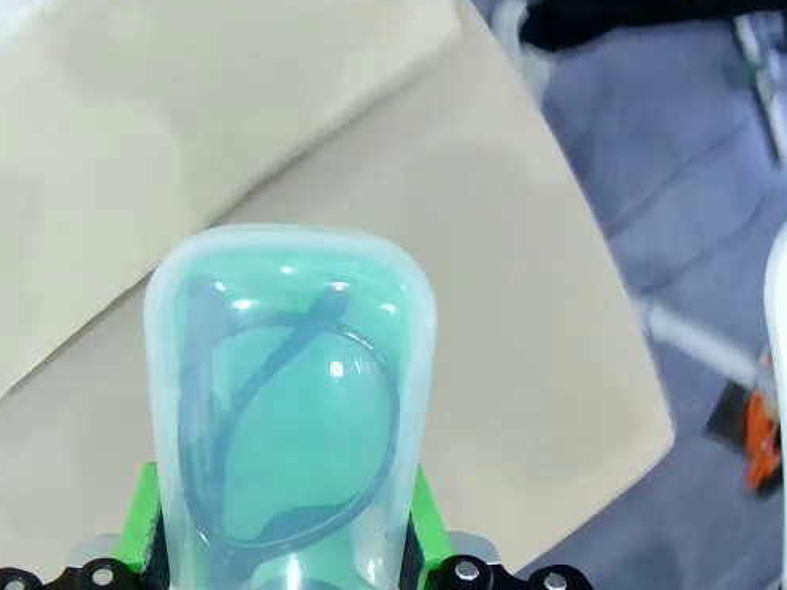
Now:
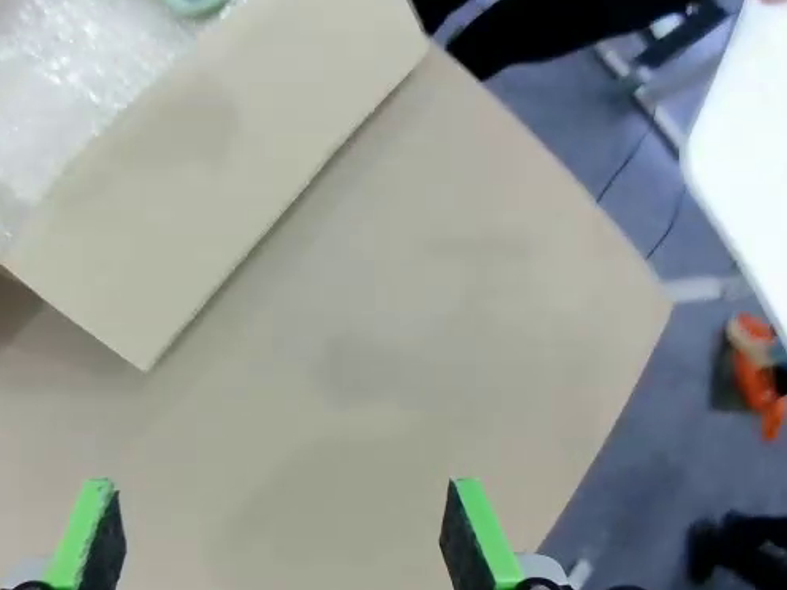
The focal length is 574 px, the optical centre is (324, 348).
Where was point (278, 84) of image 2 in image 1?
[160, 89]
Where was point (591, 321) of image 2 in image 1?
[555, 439]
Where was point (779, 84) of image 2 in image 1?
out of view
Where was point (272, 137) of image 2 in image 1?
[145, 162]
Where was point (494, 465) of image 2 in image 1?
hidden
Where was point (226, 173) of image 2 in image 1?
[68, 211]
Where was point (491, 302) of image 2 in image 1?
[429, 397]
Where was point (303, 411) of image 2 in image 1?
hidden
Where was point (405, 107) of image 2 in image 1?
[400, 108]
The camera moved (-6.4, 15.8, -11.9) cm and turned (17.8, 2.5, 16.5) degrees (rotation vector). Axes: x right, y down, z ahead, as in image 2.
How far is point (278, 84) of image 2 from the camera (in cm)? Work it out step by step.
Same point in image 1: (160, 89)
Lens distortion: too large to triangulate
Depth ≈ 34.5 cm
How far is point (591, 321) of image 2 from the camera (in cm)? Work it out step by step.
Same point in image 1: (555, 439)
Lens distortion: too large to triangulate
Depth ≈ 48.1 cm
